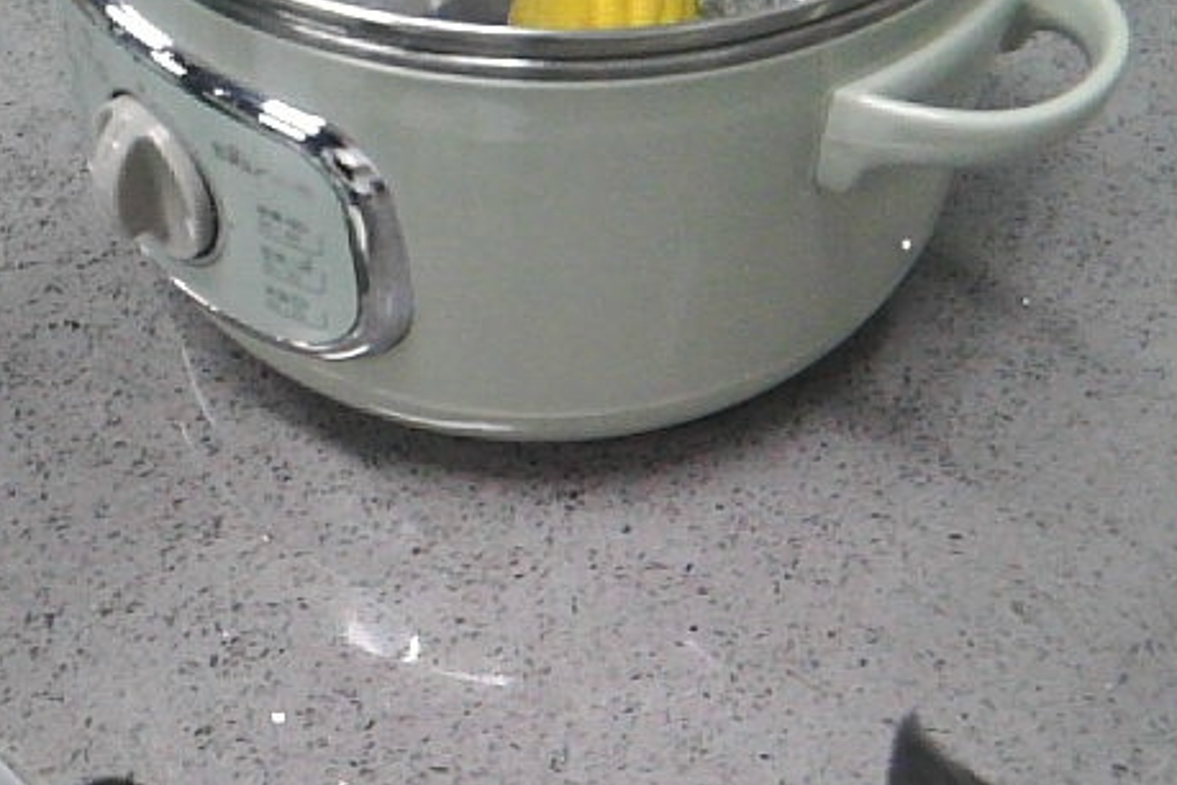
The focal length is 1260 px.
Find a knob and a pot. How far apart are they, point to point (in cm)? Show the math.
Knob: at (152, 191), depth ≈ 29.0 cm
Pot: at (478, 224), depth ≈ 26.7 cm
Difference across the image ≈ 7.6 cm
Depth difference = 29.0 − 26.7 = 2.3 cm
Total distance = √(difference across the image² + depth difference²) = √(7.6² + 2.3²) = 7.9 cm
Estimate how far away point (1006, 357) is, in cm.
37.9
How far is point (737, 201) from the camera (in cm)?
27.2
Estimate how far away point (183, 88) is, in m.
0.266
